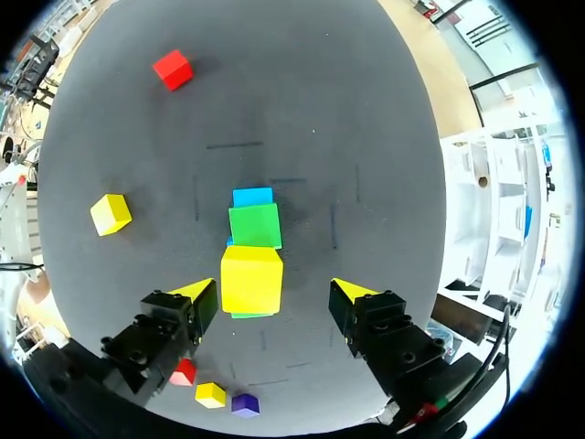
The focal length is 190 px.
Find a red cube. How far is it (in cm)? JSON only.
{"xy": [174, 69], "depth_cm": 12.6}
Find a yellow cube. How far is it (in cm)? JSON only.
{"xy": [250, 269], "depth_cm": 8.9}
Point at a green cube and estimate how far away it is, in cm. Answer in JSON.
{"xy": [254, 224], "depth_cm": 11.9}
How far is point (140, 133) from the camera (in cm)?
15.0
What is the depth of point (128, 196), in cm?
15.3
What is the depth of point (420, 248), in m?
0.21
